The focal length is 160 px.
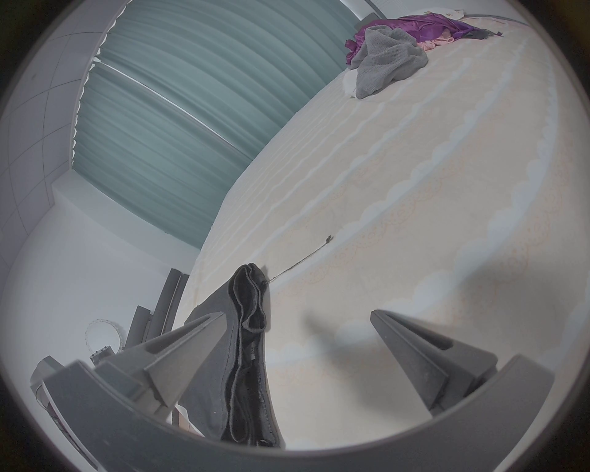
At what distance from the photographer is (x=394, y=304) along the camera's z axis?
8.1 cm

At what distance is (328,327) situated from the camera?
0.10 m

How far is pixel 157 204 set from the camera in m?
1.63

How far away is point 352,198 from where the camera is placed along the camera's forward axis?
0.495 feet

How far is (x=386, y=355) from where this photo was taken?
6.9cm

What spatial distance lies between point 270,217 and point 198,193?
1.78m

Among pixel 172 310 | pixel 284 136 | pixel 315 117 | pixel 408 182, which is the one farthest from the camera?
pixel 172 310

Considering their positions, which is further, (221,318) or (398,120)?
(398,120)

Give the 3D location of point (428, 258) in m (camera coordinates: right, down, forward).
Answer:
(0.080, 0.013, 0.077)

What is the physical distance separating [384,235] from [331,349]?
0.290 ft

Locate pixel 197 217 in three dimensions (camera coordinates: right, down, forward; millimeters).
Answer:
(-1245, -247, 1851)

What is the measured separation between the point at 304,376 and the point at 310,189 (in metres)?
0.21

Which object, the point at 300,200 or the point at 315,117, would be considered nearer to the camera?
the point at 300,200

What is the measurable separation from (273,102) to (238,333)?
5.209 ft

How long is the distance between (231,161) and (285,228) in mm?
1550

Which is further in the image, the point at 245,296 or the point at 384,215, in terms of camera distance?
the point at 245,296

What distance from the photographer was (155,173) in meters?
1.36

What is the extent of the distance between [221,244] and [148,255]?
2.06 metres

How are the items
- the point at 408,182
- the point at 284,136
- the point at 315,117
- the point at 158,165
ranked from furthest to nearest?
the point at 158,165 → the point at 284,136 → the point at 315,117 → the point at 408,182

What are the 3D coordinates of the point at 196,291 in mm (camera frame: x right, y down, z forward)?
(-318, 179, 452)

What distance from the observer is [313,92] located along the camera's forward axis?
3.544 ft

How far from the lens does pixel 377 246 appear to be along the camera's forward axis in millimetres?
108

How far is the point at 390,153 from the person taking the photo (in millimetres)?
138
